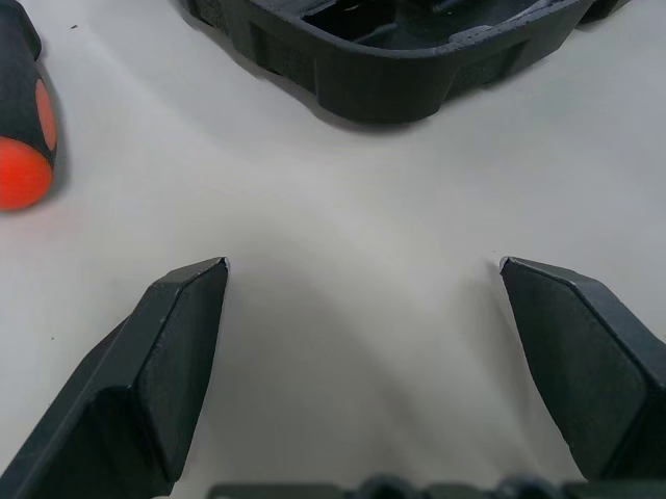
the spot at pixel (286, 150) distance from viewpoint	13.3 centimeters
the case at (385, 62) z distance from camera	11.1 centimeters
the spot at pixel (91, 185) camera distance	12.2 centimeters
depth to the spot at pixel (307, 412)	9.0 centimeters
